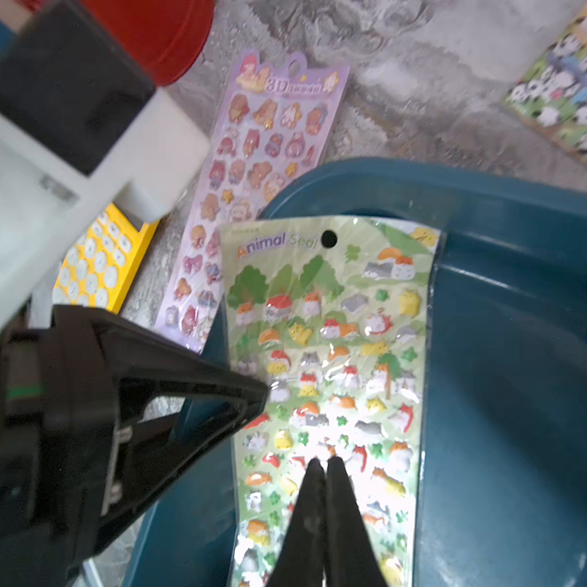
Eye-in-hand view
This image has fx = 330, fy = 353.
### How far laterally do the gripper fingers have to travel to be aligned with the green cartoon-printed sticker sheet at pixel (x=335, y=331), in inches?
0.1 inches right

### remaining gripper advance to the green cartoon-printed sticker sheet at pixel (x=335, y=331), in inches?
2.7 inches

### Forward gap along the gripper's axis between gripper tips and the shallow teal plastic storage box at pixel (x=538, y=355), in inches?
2.0 inches

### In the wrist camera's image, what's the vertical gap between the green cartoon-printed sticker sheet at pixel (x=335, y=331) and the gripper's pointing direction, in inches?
0.1 inches up

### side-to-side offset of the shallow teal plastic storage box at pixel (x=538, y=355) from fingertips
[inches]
3.5 inches right

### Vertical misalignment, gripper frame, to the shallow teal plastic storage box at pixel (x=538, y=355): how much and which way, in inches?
0.1 inches up

